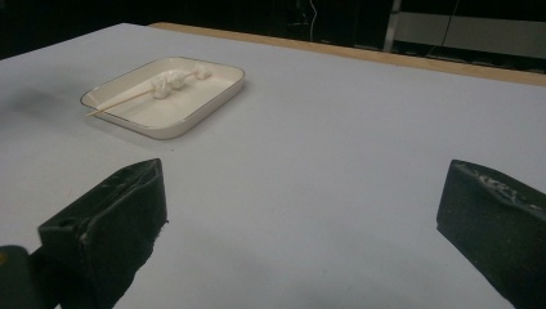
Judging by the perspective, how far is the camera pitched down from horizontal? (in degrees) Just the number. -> 40
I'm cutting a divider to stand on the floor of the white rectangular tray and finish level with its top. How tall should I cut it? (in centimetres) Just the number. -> 1.6
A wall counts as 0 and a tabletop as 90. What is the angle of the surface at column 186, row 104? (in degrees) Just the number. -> 90
